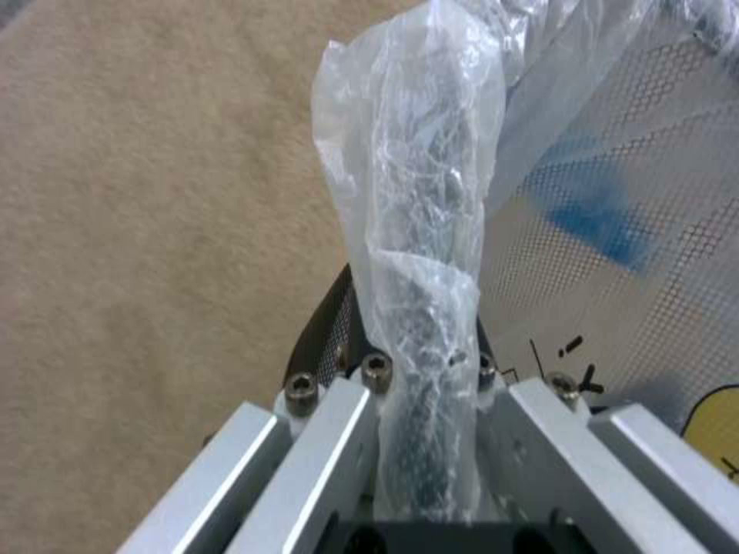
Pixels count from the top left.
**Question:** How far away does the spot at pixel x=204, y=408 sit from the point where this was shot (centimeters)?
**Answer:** 36.1 centimeters.

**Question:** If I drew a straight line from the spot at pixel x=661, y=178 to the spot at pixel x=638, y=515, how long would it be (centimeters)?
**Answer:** 16.9 centimeters.

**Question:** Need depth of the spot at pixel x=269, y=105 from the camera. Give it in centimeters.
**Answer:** 48.7 centimeters.

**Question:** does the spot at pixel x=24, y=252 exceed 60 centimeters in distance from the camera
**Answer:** No.

